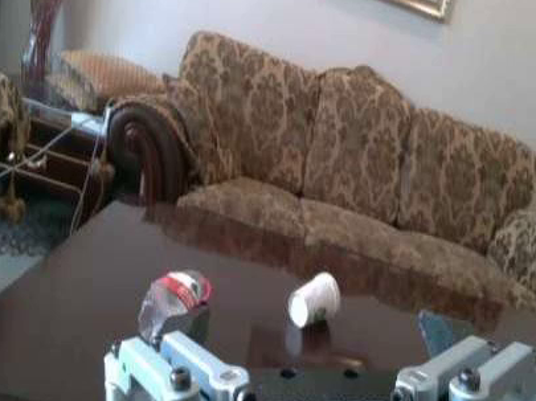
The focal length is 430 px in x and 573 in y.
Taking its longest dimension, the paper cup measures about 113 millimeters.
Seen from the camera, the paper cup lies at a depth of 888 millimeters.
